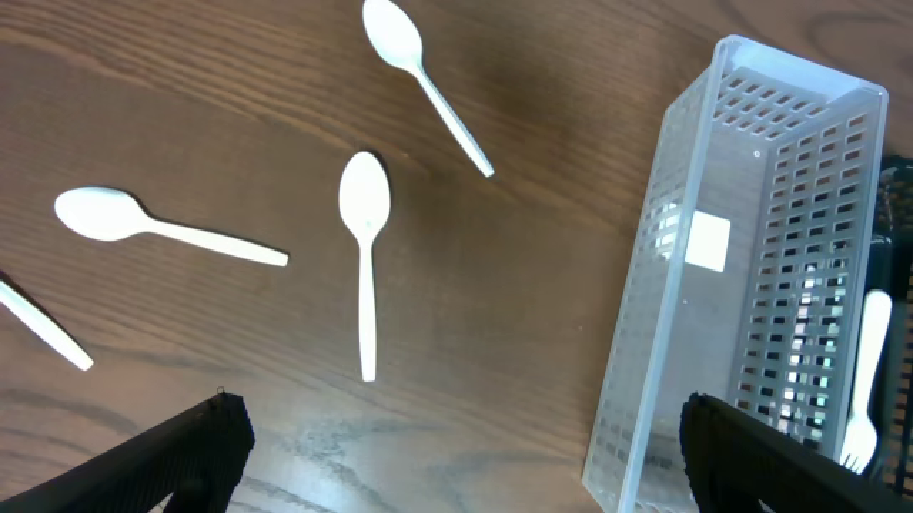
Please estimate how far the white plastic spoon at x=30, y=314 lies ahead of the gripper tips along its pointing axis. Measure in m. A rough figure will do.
0.19 m more.
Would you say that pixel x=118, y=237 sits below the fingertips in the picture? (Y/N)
N.
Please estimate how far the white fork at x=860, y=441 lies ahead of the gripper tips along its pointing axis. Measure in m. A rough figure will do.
0.19 m more.
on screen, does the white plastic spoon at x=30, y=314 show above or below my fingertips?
In the image, the white plastic spoon at x=30, y=314 is above the fingertips.
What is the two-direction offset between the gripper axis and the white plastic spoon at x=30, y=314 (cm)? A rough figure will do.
It's 30 cm to the left and 10 cm down in the gripper's frame.
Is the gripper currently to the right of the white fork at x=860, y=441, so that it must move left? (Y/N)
N
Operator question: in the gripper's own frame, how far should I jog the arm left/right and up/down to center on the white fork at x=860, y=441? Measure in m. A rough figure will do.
To center the white fork at x=860, y=441 on the tool axis, the gripper moves 0.32 m to the right and 0.22 m down.
